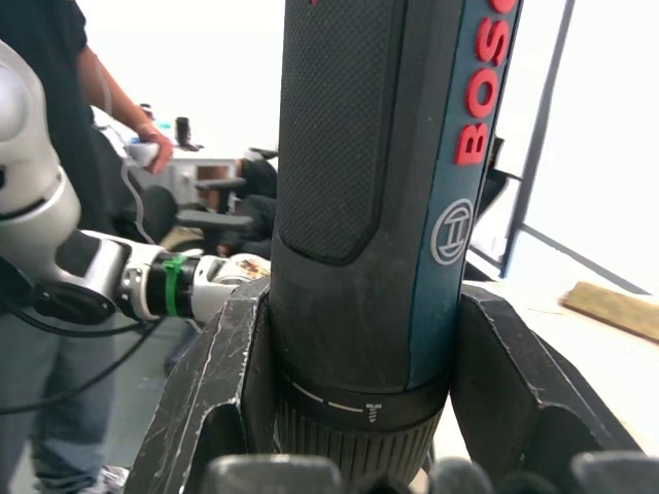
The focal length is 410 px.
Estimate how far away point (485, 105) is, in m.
0.06
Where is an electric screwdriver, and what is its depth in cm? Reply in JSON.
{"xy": [392, 82], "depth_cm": 5.6}
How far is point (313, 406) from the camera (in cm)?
7.7
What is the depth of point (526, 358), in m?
0.06
